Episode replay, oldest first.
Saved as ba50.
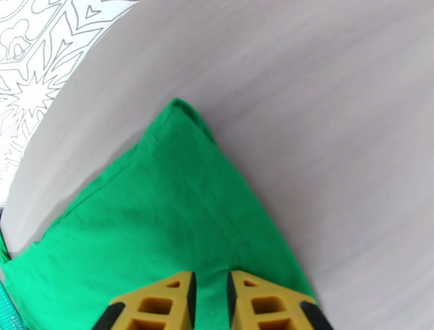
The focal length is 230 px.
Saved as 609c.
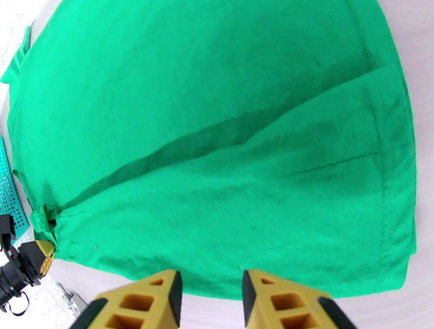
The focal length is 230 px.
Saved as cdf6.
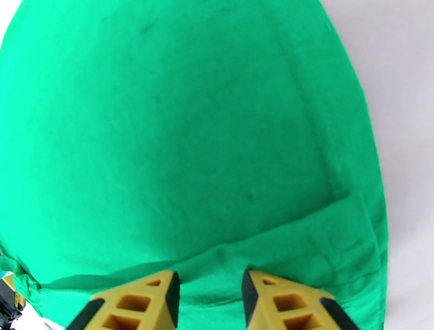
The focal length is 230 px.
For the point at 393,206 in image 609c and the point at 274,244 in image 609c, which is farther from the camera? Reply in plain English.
It's the point at 274,244 in image 609c.
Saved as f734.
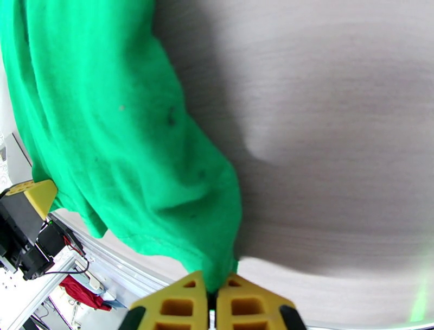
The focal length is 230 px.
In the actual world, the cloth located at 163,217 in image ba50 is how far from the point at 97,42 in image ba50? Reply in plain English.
It comes to 108 mm.
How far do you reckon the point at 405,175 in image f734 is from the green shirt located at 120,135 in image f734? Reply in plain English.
approx 91 mm
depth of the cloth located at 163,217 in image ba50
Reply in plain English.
Around 99 mm.
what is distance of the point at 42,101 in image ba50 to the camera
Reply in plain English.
Approximately 130 mm.
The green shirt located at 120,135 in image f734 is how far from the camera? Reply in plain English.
The depth is 75 mm.
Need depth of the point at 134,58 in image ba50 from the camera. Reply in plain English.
I'd estimate 98 mm.
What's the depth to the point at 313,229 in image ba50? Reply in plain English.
I'd say 81 mm.
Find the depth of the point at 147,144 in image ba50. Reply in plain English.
Somewhere near 95 mm.
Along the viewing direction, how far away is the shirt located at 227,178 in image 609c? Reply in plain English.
Around 135 mm.
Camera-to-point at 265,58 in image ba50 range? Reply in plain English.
I'd say 80 mm.
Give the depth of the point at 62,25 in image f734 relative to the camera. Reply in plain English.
Estimated at 71 mm.
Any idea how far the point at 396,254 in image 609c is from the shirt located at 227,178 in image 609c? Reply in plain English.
Somewhere around 122 mm.
